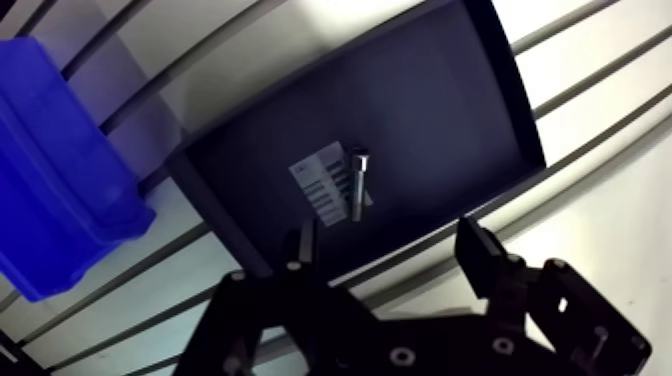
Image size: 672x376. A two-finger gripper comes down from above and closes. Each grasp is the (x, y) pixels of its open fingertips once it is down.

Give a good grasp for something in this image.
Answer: [[317, 170], [397, 171]]

